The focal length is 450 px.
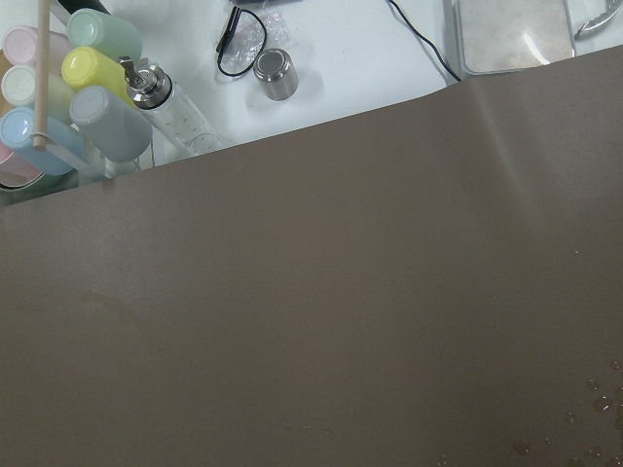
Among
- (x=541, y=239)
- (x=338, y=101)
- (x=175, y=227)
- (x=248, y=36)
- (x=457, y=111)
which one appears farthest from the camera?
(x=248, y=36)

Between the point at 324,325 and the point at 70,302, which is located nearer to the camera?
the point at 324,325

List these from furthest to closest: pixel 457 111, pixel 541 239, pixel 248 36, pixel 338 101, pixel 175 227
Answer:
pixel 248 36, pixel 338 101, pixel 175 227, pixel 457 111, pixel 541 239

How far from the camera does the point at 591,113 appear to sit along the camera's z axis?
47.8 cm

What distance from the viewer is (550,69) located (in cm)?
49.9

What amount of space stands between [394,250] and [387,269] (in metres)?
0.02

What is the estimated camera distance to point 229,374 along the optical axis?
1.569ft

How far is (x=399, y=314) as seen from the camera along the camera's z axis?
0.46 metres

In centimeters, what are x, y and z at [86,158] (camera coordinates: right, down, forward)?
(-31.8, -11.0, 63.6)

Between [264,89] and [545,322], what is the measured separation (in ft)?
1.57

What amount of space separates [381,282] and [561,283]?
17.3 centimetres

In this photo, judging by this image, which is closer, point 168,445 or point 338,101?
point 168,445

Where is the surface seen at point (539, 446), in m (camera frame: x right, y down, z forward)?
(0.204, 0.188, 0.404)

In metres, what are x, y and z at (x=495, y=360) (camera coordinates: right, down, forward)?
(0.175, 0.119, 0.431)

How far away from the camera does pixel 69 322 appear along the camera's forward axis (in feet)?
1.75

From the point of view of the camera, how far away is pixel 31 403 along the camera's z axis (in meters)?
0.51

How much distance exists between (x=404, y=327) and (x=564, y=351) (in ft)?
0.48

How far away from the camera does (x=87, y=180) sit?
681mm

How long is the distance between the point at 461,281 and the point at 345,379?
0.504 feet

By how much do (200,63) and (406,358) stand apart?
1.843 feet

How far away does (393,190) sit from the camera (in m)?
0.50

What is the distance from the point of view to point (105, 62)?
1.864 feet

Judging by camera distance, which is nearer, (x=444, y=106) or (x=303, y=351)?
(x=303, y=351)
